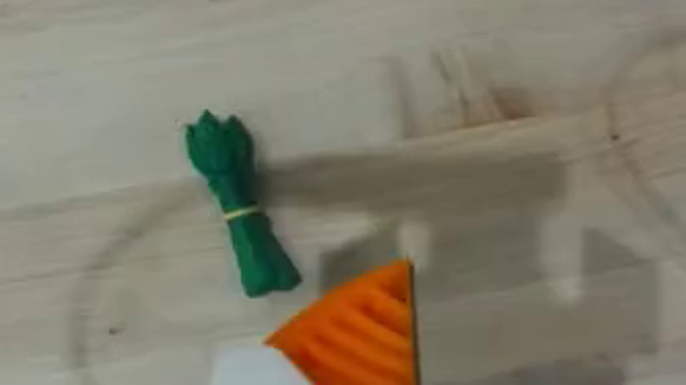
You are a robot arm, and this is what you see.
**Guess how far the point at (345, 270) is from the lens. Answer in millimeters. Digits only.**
418

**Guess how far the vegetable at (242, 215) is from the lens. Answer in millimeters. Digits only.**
399

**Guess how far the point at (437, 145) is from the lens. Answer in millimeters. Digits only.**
418

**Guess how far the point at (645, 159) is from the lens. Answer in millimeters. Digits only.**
411

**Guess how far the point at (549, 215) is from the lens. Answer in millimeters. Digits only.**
412

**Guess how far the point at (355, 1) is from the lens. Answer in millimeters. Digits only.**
426

